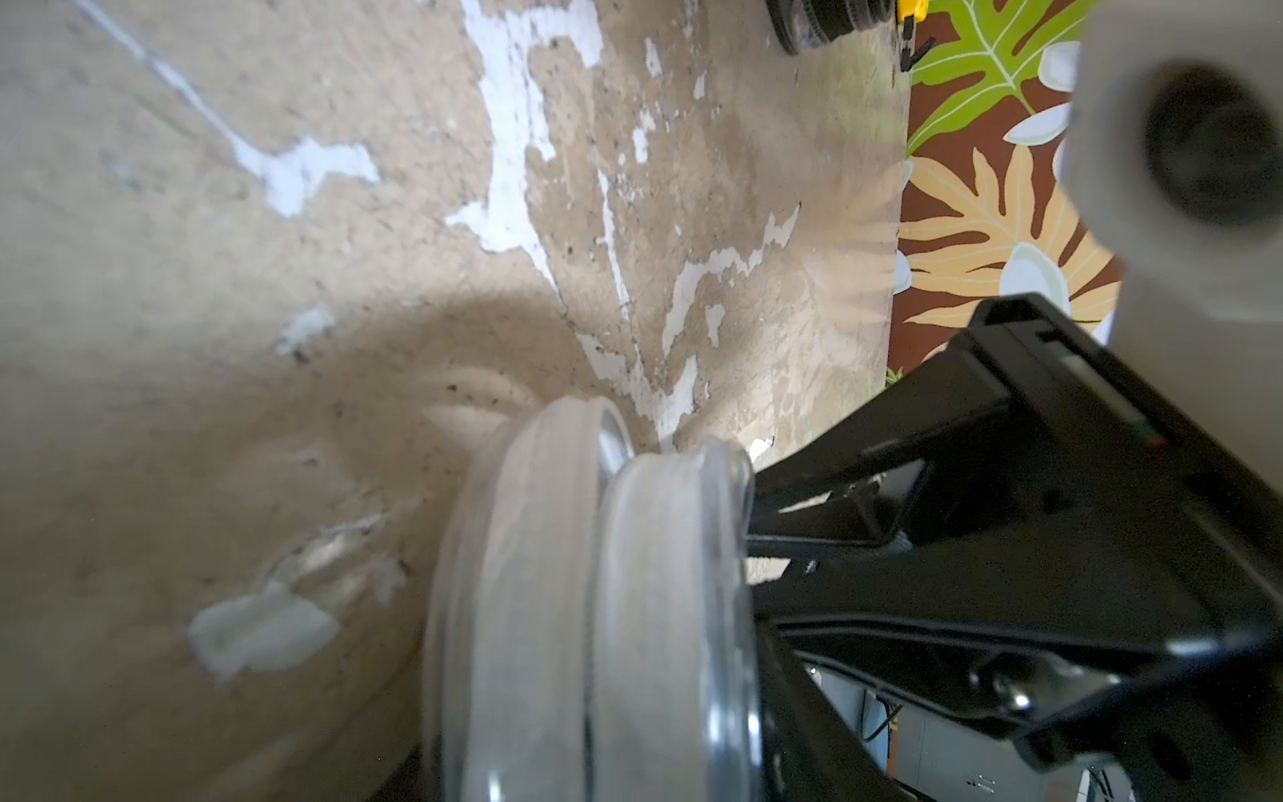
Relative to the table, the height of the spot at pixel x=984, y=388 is 8.0 cm.
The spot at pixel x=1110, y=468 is 9.9 cm above the table.
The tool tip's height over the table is 2.5 cm.
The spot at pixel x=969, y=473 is 7.9 cm above the table.
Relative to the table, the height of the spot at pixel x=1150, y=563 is 10.2 cm.
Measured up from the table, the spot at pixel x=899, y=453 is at 6.5 cm.
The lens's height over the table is 7.4 cm.
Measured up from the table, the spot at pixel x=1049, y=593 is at 9.1 cm.
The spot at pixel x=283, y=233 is 0.0 cm above the table.
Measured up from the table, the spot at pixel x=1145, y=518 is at 10.3 cm.
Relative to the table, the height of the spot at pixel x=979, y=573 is 8.1 cm.
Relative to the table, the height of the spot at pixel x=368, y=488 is 0.0 cm.
